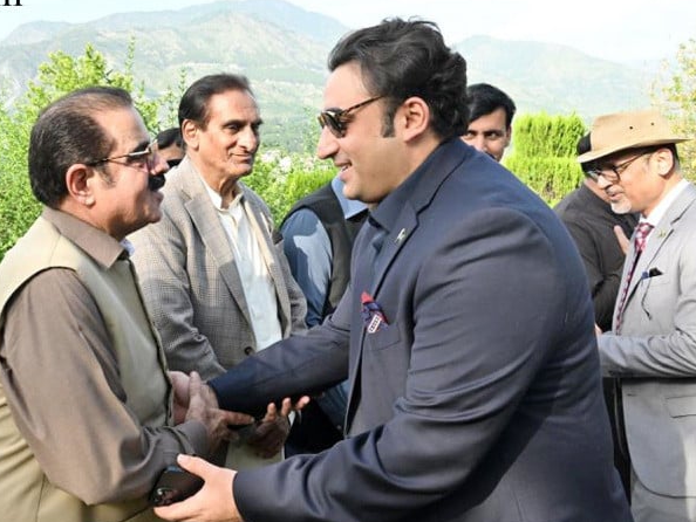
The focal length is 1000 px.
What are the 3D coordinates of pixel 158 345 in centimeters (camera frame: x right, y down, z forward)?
(-53, 24, 281)

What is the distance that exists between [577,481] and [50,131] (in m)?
1.57

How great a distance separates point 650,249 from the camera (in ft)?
13.0

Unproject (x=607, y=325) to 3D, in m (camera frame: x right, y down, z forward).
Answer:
(1.35, 0.34, 5.21)

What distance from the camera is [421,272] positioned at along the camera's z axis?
84.9 inches

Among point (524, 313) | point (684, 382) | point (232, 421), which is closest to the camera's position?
point (524, 313)

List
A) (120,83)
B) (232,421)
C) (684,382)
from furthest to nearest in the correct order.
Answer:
(120,83) → (684,382) → (232,421)

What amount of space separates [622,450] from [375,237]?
2.23 m

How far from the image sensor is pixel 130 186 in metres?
2.70

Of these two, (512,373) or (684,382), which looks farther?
(684,382)

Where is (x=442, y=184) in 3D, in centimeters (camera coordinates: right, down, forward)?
(22, -18, 231)

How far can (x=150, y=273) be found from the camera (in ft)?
12.3

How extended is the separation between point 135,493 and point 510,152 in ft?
75.4

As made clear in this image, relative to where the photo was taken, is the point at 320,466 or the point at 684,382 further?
the point at 684,382

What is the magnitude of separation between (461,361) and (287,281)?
226 centimetres

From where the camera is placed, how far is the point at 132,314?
2723 mm

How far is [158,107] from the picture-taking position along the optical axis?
401 inches

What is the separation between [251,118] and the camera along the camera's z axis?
4.39 metres

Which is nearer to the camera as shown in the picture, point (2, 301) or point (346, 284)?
point (2, 301)

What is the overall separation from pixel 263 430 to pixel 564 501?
1811 millimetres

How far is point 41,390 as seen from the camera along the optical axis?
2.33 m

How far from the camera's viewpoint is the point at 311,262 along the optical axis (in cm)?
454

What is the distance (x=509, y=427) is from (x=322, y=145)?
1.75 m
